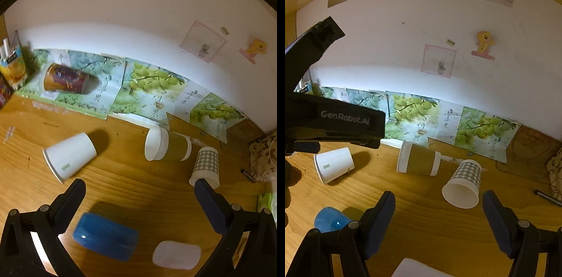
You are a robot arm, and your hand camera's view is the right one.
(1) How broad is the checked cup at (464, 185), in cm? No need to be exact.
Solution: 6 cm
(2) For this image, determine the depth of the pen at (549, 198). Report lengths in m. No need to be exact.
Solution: 0.32 m
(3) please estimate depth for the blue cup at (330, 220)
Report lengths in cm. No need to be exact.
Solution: 18 cm
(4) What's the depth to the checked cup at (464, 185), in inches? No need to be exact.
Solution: 10 in
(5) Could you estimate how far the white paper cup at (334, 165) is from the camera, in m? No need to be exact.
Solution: 0.26 m
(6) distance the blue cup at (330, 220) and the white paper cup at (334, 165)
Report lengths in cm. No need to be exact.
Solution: 12 cm
